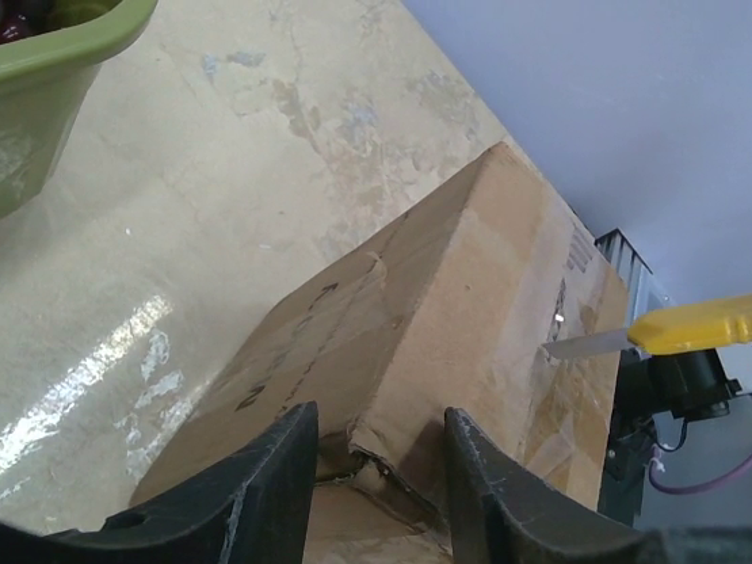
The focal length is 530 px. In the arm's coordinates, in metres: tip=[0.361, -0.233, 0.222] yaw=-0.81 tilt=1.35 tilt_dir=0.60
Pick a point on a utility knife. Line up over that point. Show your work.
Utility knife: at (732, 321)
Where the gripper would land: (379, 417)
Error right in the picture ~ 0.067 m
Error up in the picture ~ 0.020 m
Picture right, in the arm's axes = (cos(yaw), sin(yaw)) = (cos(-0.81), sin(-0.81)) = (0.689, -0.724)
Picture up, in the arm's axes = (-sin(yaw), cos(yaw)) = (0.724, 0.689)
Move = error right * picture right + error up * picture up = 0.067 * (0.689, -0.724) + 0.020 * (0.724, 0.689) = (0.061, -0.035) m
Goal = tip + move = (0.361, -0.233) + (0.061, -0.035) = (0.422, -0.268) m
Length of the move = sqrt(0.061**2 + (-0.035)**2) = 0.070 m
Lined up before moving (within 0.02 m)? 0.070 >= 0.02, so no
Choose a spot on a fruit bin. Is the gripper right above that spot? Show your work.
Fruit bin: at (34, 102)
Where the gripper would land: (379, 417)
Error right in the picture ~ -0.108 m
Error up in the picture ~ 0.118 m
Picture right, in the arm's axes = (cos(yaw), sin(yaw)) = (cos(-0.81), sin(-0.81)) = (0.689, -0.724)
Picture up, in the arm's axes = (-sin(yaw), cos(yaw)) = (0.724, 0.689)
Move = error right * picture right + error up * picture up = -0.108 * (0.689, -0.724) + 0.118 * (0.724, 0.689) = (0.011, 0.159) m
Goal = tip + move = (0.361, -0.233) + (0.011, 0.159) = (0.372, -0.074) m
Length of the move = sqrt(0.011**2 + 0.159**2) = 0.159 m
Lined up (within 0.02 m)? 0.159 >= 0.02, so no
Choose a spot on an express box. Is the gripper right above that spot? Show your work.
Express box: at (454, 285)
Where the gripper would land: (379, 417)
Error right in the picture ~ 0.023 m
Error up in the picture ~ 0.046 m
Picture right, in the arm's axes = (cos(yaw), sin(yaw)) = (cos(-0.81), sin(-0.81)) = (0.689, -0.724)
Picture up, in the arm's axes = (-sin(yaw), cos(yaw)) = (0.724, 0.689)
Move = error right * picture right + error up * picture up = 0.023 * (0.689, -0.724) + 0.046 * (0.724, 0.689) = (0.049, 0.015) m
Goal = tip + move = (0.361, -0.233) + (0.049, 0.015) = (0.410, -0.218) m
Length of the move = sqrt(0.049**2 + 0.015**2) = 0.051 m
Lined up (within 0.02 m)? 0.051 >= 0.02, so no
